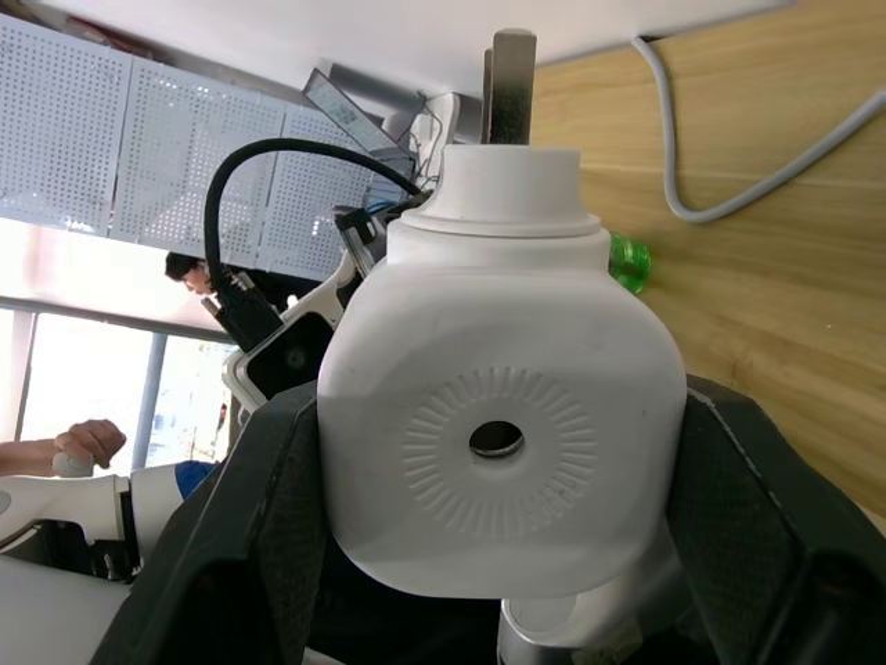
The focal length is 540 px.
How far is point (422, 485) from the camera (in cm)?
8.4
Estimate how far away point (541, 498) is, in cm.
8.6
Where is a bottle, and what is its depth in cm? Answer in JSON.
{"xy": [503, 391], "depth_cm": 7.9}
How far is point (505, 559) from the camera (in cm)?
8.9
